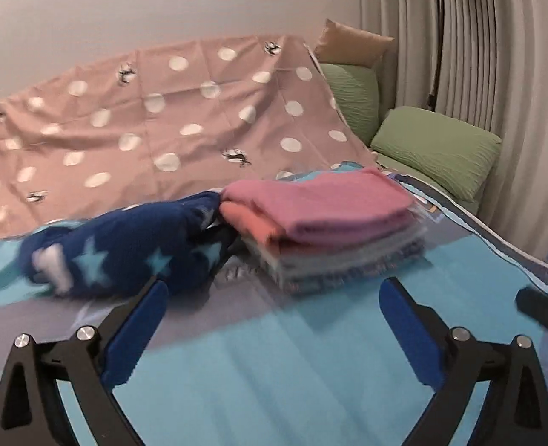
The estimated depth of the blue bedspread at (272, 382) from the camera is 178 millimetres.
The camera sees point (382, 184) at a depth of 332 millimetres.
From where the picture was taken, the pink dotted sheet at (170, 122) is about 741 millimetres away.
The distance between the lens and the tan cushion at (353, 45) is 980 millimetres.
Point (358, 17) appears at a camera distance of 1102 millimetres.
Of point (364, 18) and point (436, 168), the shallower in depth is point (436, 168).
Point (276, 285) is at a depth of 272 millimetres.
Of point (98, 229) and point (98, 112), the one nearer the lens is point (98, 229).
